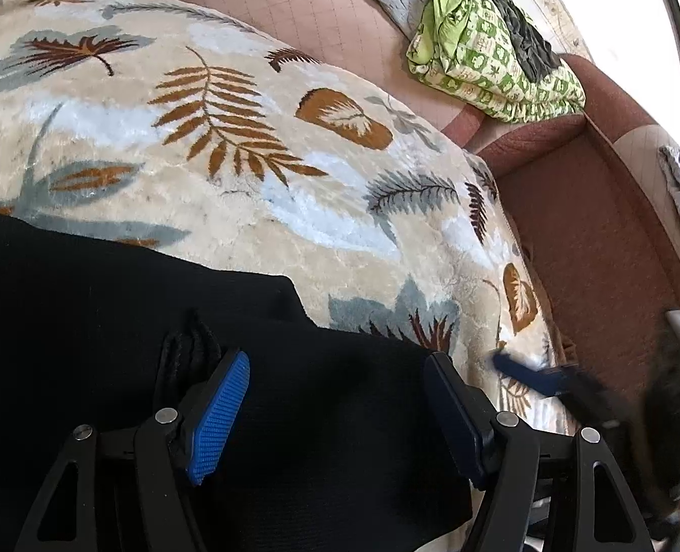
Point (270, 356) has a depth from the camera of 5.1 in.
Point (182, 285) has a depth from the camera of 4.8 in.
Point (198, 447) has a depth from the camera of 2.5 in.
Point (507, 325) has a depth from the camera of 14.0 in.
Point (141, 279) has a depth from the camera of 4.3 in.
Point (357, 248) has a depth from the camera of 9.0 in.
